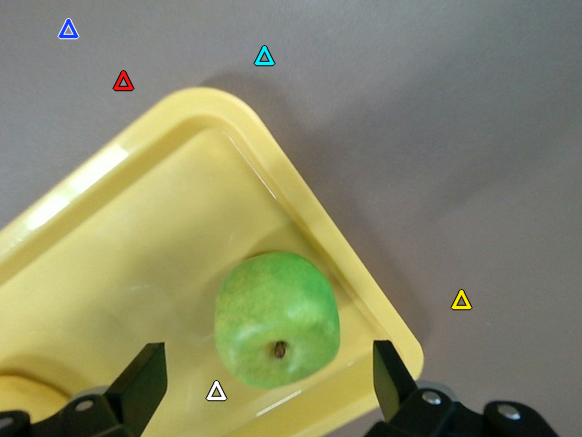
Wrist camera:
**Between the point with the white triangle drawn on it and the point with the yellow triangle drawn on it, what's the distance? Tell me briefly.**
About 21.4cm.

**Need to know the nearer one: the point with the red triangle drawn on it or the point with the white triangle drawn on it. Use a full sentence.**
The point with the red triangle drawn on it, I think.

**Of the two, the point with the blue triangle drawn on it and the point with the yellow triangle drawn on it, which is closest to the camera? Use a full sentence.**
The point with the blue triangle drawn on it, by the look of it.

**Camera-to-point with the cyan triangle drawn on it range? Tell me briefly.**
About 20.6cm.

